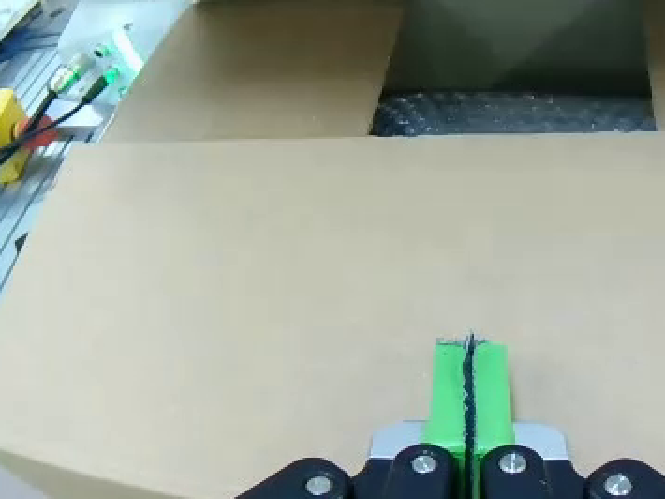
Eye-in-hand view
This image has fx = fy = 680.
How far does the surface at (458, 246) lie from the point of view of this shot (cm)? Looks like 19.4 centimeters.
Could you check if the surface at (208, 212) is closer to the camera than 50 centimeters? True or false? True.
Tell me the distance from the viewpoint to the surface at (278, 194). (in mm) Its depth is about 225 millimeters.
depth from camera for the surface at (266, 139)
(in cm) It's roughly 24.2 centimeters from the lens.
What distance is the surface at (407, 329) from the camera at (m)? It's roughly 0.182 meters from the lens.
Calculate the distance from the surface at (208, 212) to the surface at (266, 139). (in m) It comes to 0.035 meters.
